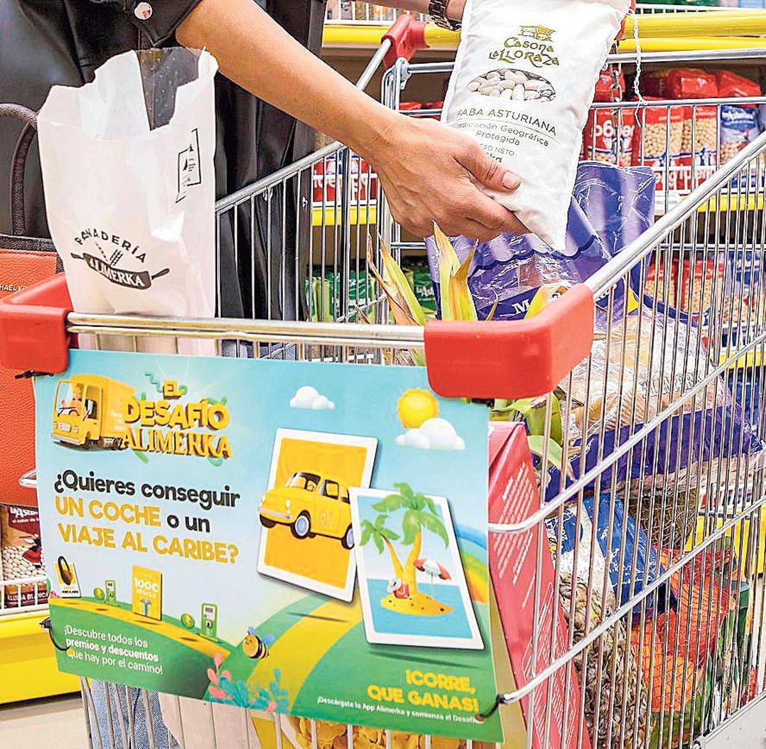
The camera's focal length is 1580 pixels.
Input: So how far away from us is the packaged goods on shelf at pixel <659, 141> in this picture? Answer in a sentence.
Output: From the viewpoint of this photo, the packaged goods on shelf at pixel <659, 141> is 360 centimeters away.
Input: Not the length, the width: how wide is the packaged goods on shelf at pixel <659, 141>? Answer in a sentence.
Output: For the packaged goods on shelf at pixel <659, 141>, the width is 11 centimeters.
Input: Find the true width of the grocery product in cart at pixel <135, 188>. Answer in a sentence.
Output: Edge to edge, the grocery product in cart at pixel <135, 188> spans 15 centimeters.
